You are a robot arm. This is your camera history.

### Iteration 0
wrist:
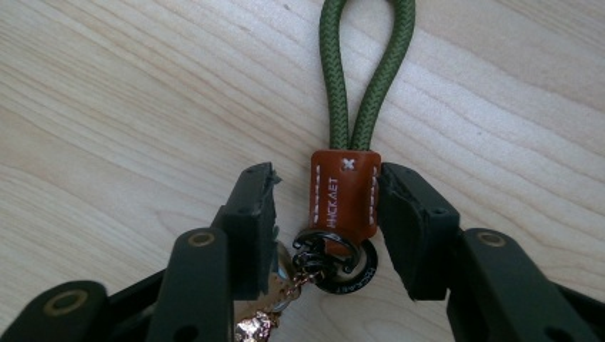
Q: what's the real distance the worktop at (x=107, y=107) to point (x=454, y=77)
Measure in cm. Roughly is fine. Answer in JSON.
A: {"estimate_cm": 13}
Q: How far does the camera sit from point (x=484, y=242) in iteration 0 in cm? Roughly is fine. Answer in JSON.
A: {"estimate_cm": 7}

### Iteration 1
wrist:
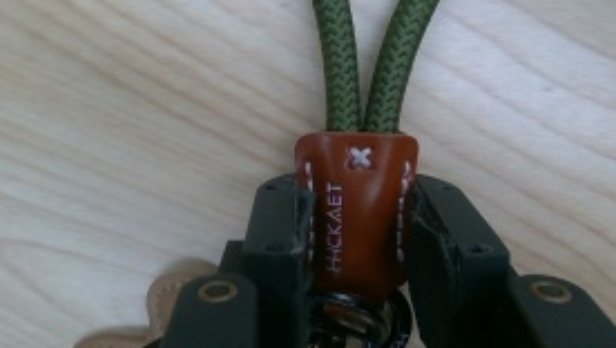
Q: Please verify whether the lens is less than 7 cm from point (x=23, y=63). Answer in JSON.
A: {"estimate": false}
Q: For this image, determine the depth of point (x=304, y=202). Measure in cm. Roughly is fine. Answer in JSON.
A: {"estimate_cm": 9}
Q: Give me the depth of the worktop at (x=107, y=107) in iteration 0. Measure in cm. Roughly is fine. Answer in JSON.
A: {"estimate_cm": 12}
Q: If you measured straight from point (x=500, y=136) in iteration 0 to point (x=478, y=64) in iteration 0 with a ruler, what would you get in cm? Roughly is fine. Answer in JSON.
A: {"estimate_cm": 3}
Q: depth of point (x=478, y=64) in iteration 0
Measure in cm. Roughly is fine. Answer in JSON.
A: {"estimate_cm": 11}
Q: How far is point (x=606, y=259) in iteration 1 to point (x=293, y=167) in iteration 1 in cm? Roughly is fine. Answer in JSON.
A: {"estimate_cm": 8}
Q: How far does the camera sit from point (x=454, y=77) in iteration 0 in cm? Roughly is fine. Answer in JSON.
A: {"estimate_cm": 11}
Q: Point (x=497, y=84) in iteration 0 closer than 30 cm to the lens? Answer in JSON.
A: {"estimate": true}
